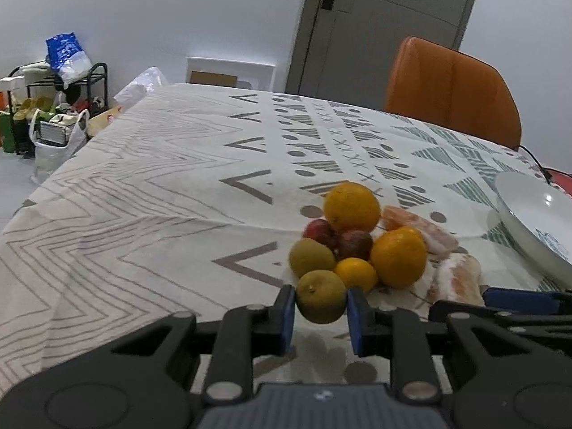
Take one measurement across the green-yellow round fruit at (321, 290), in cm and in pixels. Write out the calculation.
Real size ≈ 2.4 cm
Opposite edges: (321, 270), (321, 323)
Apparent size = 323 - 270 = 53 px
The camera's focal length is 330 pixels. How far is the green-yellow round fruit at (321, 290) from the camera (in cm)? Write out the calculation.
Depth = focal length * real size / apparent size = 330 * 2.4 / 53 = 14.9 cm
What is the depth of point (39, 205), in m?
0.184
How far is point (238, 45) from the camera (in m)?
1.475
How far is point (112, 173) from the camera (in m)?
0.239
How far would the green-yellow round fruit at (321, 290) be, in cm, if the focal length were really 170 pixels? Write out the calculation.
Depth = focal length * real size / apparent size = 170 * 2.4 / 53 = 7.7 cm
